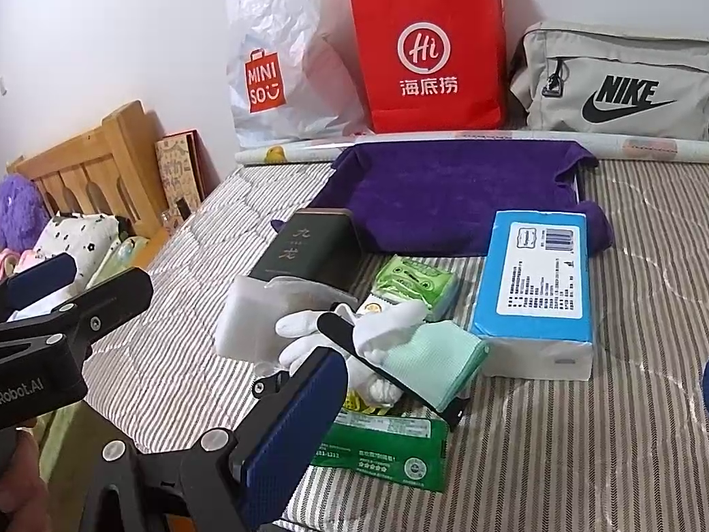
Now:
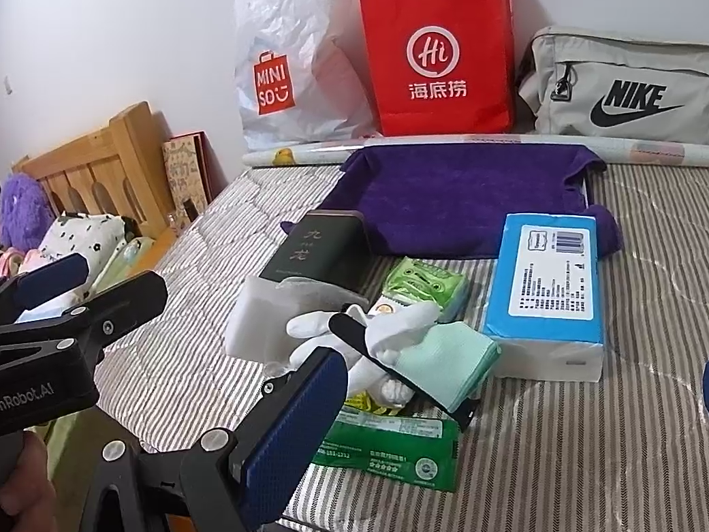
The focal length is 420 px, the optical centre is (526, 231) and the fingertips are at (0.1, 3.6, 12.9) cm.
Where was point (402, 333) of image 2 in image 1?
[391, 332]
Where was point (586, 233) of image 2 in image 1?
[575, 231]
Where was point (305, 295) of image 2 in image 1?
[294, 295]
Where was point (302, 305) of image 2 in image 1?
[291, 304]
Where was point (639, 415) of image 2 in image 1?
[630, 414]
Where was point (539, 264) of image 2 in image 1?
[528, 262]
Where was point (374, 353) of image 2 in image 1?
[362, 352]
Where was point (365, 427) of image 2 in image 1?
[354, 427]
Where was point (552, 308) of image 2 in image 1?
[540, 307]
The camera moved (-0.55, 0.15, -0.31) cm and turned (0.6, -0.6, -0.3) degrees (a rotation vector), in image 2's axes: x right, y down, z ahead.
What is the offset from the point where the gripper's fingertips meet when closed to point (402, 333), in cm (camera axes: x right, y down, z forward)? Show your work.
Same point in image 1: (391, 332)
Lens distortion: small
Corrected for the turn = (391, 332) rotated by (-0.6, 0.6, 0.3) degrees = (395, 336)
Disparity in x = 395 - 402 = -7 px, too small to triangulate
Depth by eye ≈ 28.9 cm
Right of the camera ≈ -8.9 cm
Down from the camera ≈ 7.4 cm
Offset = (right, down, depth) - fingertips = (-8.9, 7.4, 28.9) - (0.1, 3.6, 12.9) = (-9.0, 3.8, 16.0) cm
Between the fingers? no
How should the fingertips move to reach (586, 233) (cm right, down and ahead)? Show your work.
Same point in image 1: (575, 231)
Lens distortion: small
Corrected for the turn = (575, 231) rotated by (-0.6, 0.6, 0.3) degrees = (579, 236)
Disparity in x = 579 - 586 = -7 px, too small to triangulate
Depth by eye ≈ 39.0 cm
Right of the camera = (x - centre x) × depth / focal length = (586 - 526) × 39.0 / 420 = 5.6 cm
Down from the camera = (y - centre y) × depth / focal length = (233 - 231) × 39.0 / 420 = 0.2 cm
Offset = (right, down, depth) - fingertips = (5.6, 0.2, 39.0) - (0.1, 3.6, 12.9) = (5.5, -3.4, 26.1) cm
Between the fingers? no
